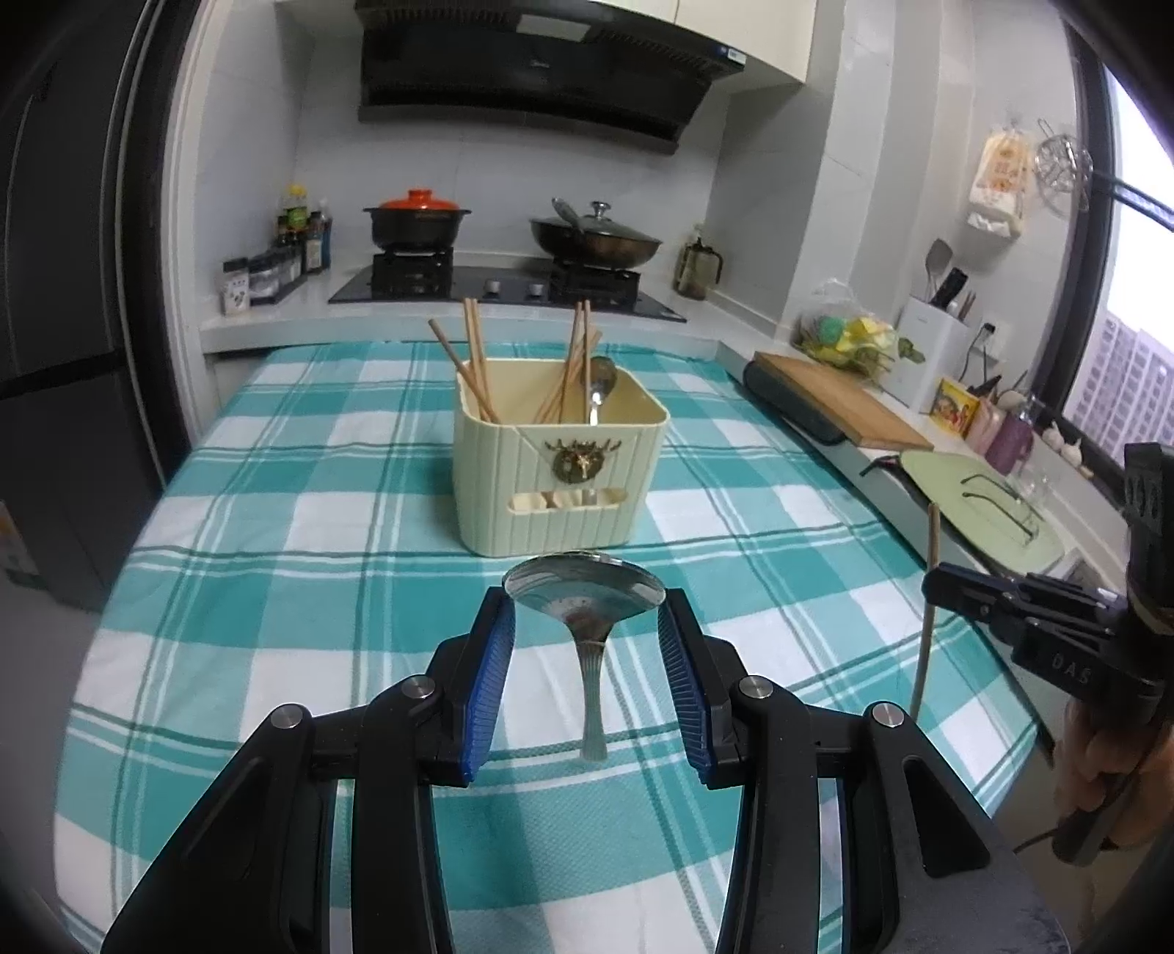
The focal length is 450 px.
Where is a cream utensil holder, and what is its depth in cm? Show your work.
Position in the image: (515, 508)
Opposite edges: (453, 457), (657, 457)
Apparent size = 657 - 453 = 204 px
Real size ≈ 15.7 cm
Distance = focal length * real size / apparent size = 450 * 15.7 / 204 = 34.6 cm
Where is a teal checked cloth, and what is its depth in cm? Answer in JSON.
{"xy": [299, 564], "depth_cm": 31.1}
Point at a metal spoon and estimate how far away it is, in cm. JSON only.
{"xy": [588, 591], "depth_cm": 11.3}
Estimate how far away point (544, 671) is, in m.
0.285
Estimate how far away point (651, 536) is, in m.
0.423
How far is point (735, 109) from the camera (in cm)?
97.2
